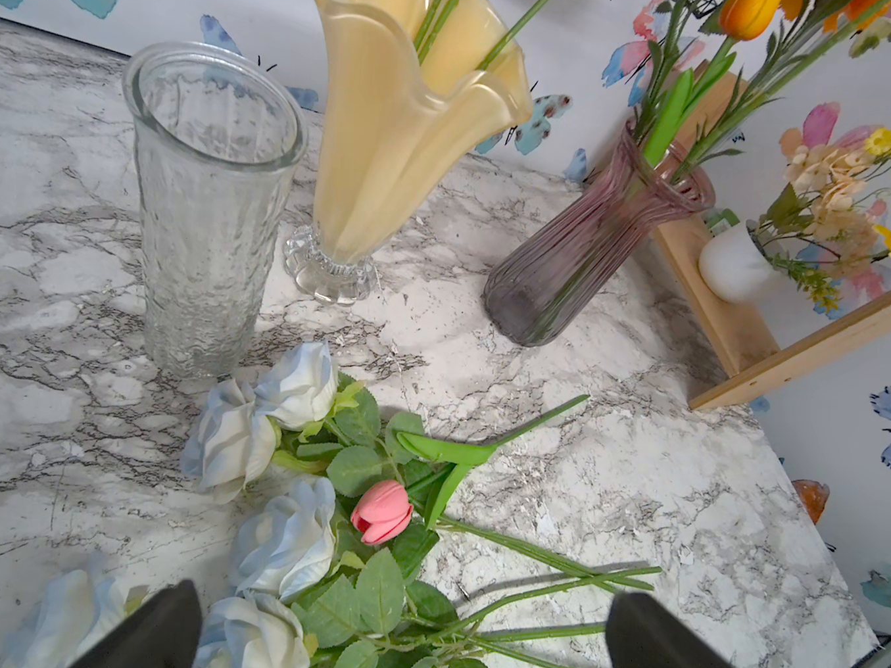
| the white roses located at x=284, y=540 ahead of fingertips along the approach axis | 114 mm |
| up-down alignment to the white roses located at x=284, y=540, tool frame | down by 105 mm |
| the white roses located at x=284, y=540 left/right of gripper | left |
